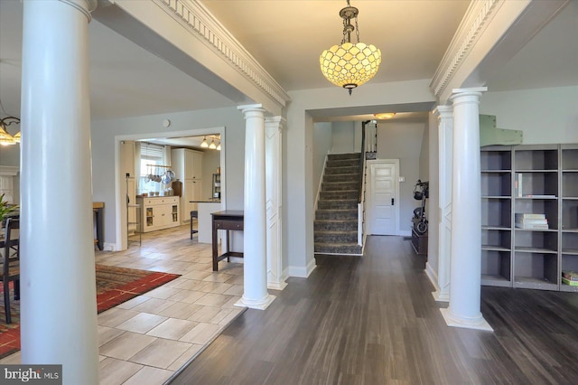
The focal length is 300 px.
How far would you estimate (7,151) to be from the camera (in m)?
5.50

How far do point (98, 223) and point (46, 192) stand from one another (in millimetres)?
5850

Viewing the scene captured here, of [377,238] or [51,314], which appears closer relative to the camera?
[51,314]

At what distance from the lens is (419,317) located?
3.02 metres

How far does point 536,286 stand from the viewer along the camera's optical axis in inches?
150

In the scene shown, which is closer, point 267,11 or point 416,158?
point 267,11

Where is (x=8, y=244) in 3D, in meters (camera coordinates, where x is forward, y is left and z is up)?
(2.94, 2.76, -0.51)

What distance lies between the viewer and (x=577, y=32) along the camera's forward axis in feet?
8.16

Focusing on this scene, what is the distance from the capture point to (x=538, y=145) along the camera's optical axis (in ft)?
12.5

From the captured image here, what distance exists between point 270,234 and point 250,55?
2155 millimetres

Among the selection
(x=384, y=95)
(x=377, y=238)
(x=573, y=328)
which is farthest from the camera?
(x=377, y=238)

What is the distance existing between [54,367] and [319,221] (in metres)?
5.51

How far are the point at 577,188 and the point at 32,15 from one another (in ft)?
18.1

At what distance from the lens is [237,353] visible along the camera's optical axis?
2.39 metres

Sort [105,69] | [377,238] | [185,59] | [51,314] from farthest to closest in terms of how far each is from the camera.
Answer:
[377,238]
[105,69]
[185,59]
[51,314]

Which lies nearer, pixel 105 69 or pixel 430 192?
pixel 105 69

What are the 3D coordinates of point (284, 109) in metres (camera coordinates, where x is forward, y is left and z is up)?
(4.33, 0.06, 1.20)

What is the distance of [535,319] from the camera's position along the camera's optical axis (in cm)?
297

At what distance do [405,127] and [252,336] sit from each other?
6.47 m

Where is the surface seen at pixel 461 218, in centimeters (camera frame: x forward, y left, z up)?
(284, -163, -24)

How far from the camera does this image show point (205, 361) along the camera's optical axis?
7.48 feet

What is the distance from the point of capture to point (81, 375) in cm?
123

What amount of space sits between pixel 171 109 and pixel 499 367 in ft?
18.0
